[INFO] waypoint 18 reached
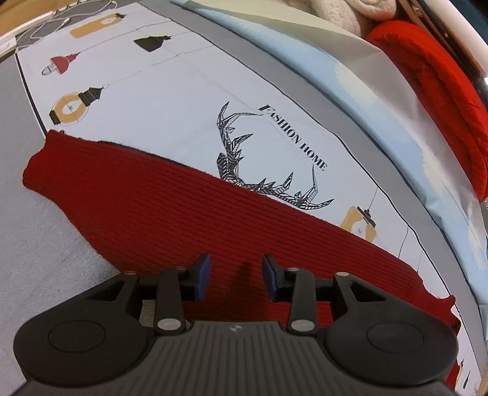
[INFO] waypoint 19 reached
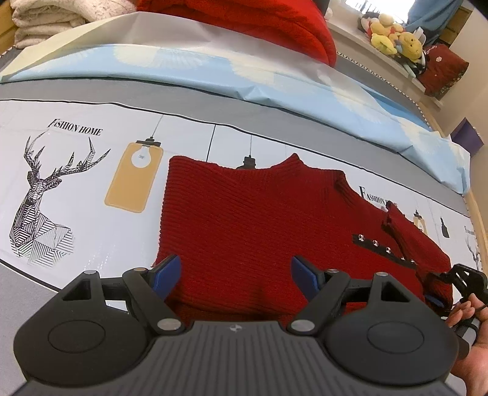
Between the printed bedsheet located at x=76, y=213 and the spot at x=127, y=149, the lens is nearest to the printed bedsheet located at x=76, y=213.
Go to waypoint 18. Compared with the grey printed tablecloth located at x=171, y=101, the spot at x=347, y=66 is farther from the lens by 0.13m.
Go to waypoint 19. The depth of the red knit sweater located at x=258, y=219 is 0.29m.
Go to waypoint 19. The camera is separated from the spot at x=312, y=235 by 0.30m.
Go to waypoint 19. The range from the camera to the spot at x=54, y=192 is 0.25m.
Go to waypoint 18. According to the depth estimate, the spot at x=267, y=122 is 0.29m from the camera.
